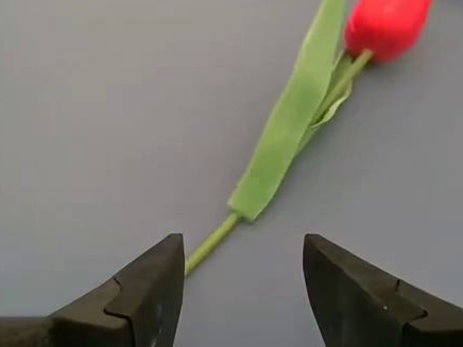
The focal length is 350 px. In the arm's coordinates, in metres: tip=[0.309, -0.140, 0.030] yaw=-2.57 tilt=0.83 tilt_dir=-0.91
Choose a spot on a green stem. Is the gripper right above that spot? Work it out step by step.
Green stem: at (211, 242)
Where the gripper would land: (247, 274)
Error right in the picture ≈ -0.014 m
Error up in the picture ≈ 0.013 m
Picture right, in the arm's axes = (cos(yaw), sin(yaw)) = (cos(-2.57), sin(-2.57)) = (-0.841, -0.541)
Picture up, in the arm's axes = (-sin(yaw), cos(yaw)) = (0.541, -0.841)
Move = error right × picture right + error up × picture up = -0.014 × (-0.841, -0.541) + 0.013 × (0.541, -0.841) = (0.019, -0.003) m
New position = tip + move = (0.309, -0.140) + (0.019, -0.003) = (0.328, -0.143) m
Distance to move = √(0.019² + (-0.003)²) = 0.019 m
Lined up (within 0.02 m)? 0.019 < 0.02, so yes
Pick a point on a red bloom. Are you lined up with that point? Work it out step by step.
Red bloom: at (386, 23)
Where the gripper would land: (247, 274)
Error right in the picture ≈ 0.071 m
Error up in the picture ≈ 0.111 m
Picture right, in the arm's axes = (cos(yaw), sin(yaw)) = (cos(-2.57), sin(-2.57)) = (-0.841, -0.541)
Picture up, in the arm's axes = (-sin(yaw), cos(yaw)) = (0.541, -0.841)
Move = error right × picture right + error up × picture up = 0.071 × (-0.841, -0.541) + 0.111 × (0.541, -0.841) = (0.000, -0.132) m
New position = tip + move = (0.309, -0.140) + (0.000, -0.132) = (0.309, -0.272) m
Distance to move = √(0.000² + (-0.132)²) = 0.132 m
Lined up (within 0.02 m)? 0.132 ≥ 0.02, so no
